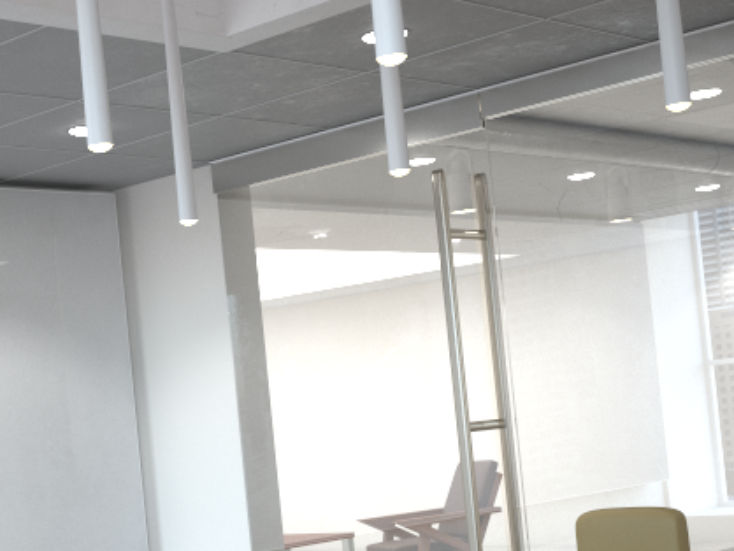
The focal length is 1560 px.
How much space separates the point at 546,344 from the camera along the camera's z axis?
8191 millimetres

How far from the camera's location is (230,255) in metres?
9.60

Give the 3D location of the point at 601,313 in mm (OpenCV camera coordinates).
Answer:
(1158, 196, 8000)

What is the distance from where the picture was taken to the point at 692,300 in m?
7.70

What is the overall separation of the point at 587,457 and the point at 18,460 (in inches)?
133

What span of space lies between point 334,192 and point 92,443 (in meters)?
2.23

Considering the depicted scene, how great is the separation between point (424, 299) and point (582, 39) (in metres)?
1.79

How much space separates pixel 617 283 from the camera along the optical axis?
7953 mm

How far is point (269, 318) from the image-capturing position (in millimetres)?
9392

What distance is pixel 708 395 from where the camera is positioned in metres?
7.64

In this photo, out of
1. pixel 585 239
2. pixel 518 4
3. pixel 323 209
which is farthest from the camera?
pixel 323 209

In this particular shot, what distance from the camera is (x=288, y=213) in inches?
366

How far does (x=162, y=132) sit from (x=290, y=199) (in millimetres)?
1034

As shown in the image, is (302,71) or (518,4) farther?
(302,71)

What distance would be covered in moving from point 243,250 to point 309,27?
300cm

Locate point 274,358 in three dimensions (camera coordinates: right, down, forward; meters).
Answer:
(-0.55, 0.50, 9.36)

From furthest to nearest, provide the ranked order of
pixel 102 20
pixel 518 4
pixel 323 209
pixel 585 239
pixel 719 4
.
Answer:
pixel 323 209, pixel 585 239, pixel 719 4, pixel 518 4, pixel 102 20

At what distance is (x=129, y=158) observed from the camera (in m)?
9.24

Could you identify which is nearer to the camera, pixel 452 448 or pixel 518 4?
pixel 518 4

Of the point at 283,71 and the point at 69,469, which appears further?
the point at 69,469

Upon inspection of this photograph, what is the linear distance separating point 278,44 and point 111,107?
1241mm

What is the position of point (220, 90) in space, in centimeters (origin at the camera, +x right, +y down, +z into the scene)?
(-72, -91, 771)

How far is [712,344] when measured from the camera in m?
7.64
